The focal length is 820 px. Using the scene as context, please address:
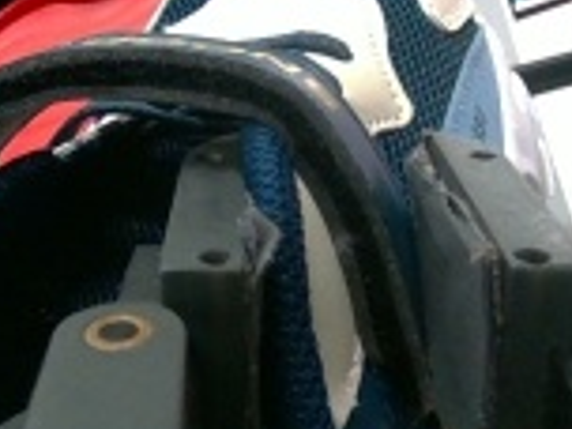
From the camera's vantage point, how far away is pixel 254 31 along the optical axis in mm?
151

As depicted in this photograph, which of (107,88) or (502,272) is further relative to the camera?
(107,88)

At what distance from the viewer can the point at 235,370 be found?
0.077 m

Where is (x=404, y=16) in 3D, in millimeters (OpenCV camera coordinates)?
(23, -38, 157)

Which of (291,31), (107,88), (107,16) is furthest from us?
(107,16)

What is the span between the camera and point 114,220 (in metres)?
0.134

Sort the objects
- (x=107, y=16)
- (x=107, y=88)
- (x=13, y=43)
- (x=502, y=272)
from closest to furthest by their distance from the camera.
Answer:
(x=502, y=272) → (x=107, y=88) → (x=107, y=16) → (x=13, y=43)

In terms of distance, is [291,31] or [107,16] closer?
[291,31]

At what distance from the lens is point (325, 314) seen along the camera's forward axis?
91mm

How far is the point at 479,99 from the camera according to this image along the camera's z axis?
0.487 ft

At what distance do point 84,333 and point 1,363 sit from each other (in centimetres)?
6.0

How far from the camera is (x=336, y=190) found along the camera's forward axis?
0.093m

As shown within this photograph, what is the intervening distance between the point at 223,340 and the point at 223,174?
23 mm

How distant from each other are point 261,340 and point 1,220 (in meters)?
0.047

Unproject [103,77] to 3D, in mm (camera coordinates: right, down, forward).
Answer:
(-22, -17, 99)

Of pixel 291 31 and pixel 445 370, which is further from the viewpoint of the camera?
pixel 291 31

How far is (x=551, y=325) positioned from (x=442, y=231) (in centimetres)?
1.7

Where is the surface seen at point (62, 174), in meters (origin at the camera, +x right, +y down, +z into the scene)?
(-0.032, -0.006, 0.118)

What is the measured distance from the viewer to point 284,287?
0.087m

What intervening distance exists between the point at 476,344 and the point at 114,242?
74 millimetres

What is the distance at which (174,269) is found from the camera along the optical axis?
0.075 m

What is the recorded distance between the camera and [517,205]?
0.086m

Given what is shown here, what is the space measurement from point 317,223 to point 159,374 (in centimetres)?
3.4
